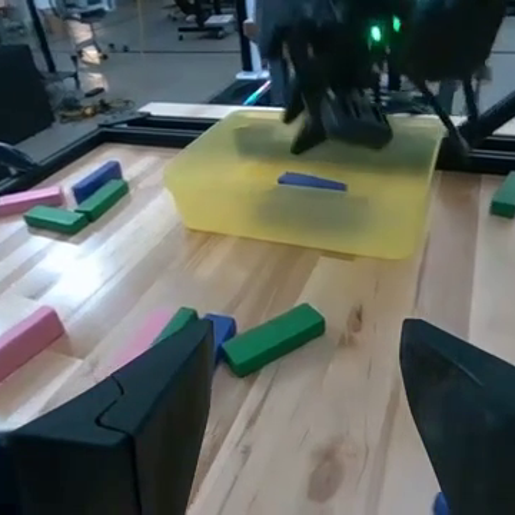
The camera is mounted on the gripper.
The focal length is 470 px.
Input: Which piece, right or left, would the pink block @ (10, 348) land in if the picture were sliced top to bottom at a point between the green block @ (271, 339) and the pink block @ (10, 348)?
Output: left
Input: To crop away whatever lies beyond the pink block @ (10, 348), on the side opposite the green block @ (271, 339), which edge of the image would you trim, right or left?
Output: left
